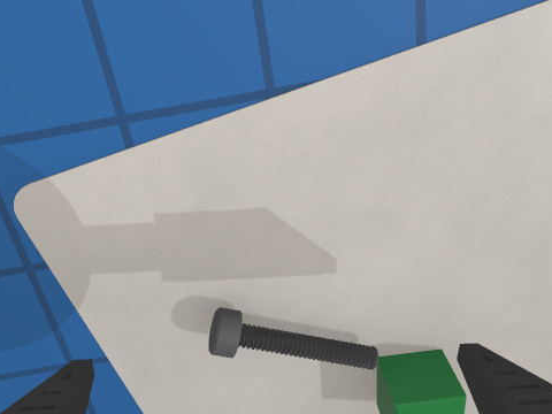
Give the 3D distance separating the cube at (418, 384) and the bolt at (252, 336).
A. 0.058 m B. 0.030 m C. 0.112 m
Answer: A. 0.058 m
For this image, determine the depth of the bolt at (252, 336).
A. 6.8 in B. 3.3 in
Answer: A. 6.8 in
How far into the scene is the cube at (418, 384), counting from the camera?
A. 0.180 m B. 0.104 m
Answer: A. 0.180 m
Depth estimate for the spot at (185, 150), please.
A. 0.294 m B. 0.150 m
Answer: B. 0.150 m
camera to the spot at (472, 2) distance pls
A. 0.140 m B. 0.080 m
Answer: A. 0.140 m
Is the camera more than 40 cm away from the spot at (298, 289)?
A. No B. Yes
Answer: A. No
